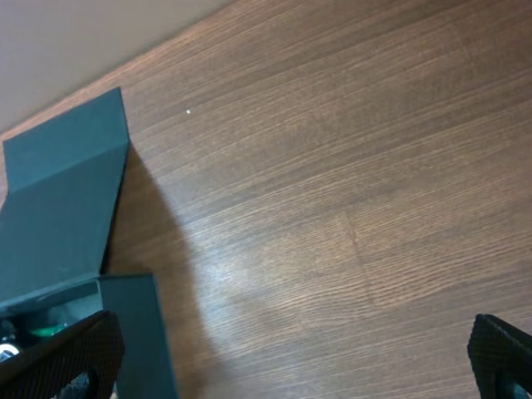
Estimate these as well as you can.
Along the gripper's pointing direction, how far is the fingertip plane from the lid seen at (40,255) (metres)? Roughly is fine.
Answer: About 0.25 m along the axis.
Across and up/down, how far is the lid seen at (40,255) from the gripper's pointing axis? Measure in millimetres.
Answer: Move the gripper 275 mm left and 142 mm down.
